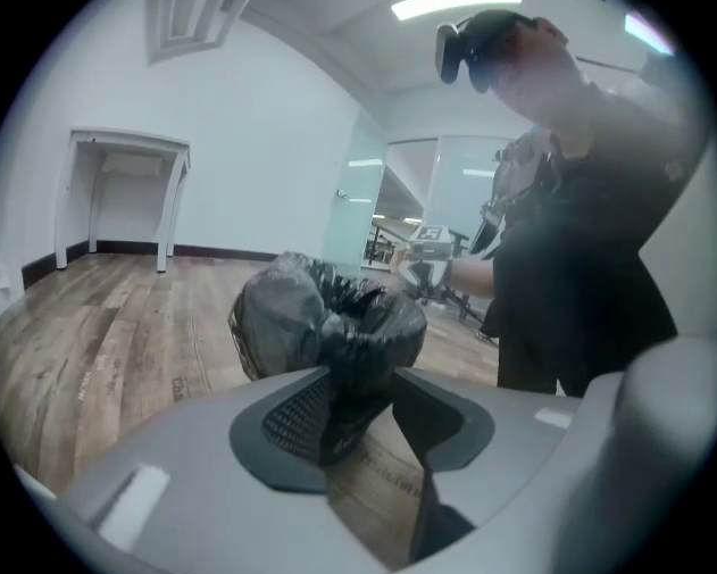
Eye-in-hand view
measured depth of the surface at (338, 139) (metres) = 1.8
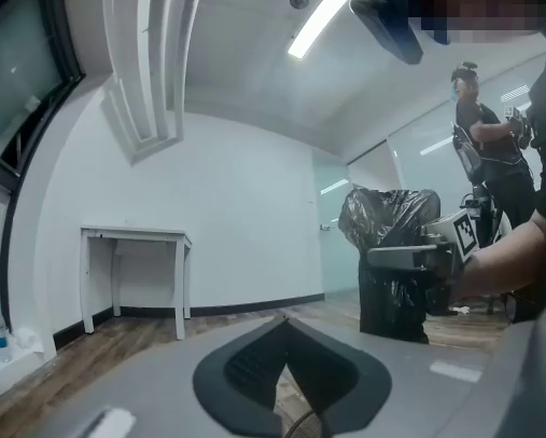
measured depth of the surface at (150, 145) (metres) = 1.7
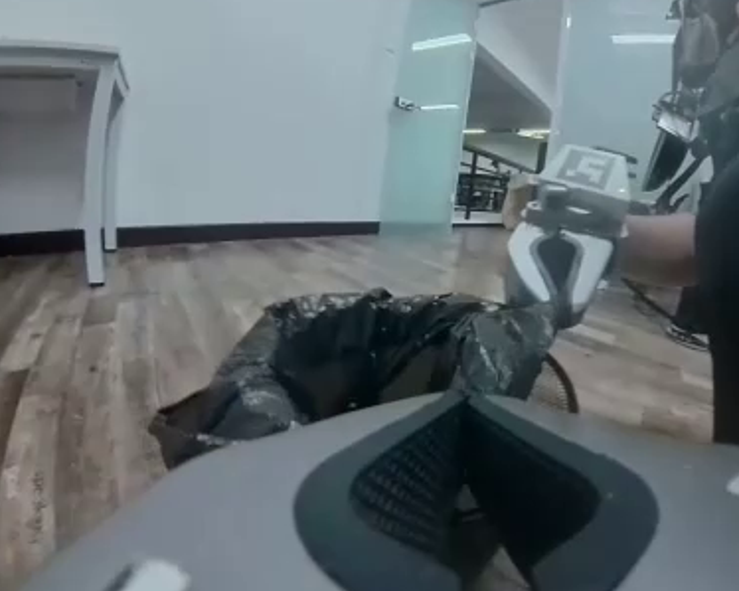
measured depth of the surface at (568, 113) (metres) = 1.6
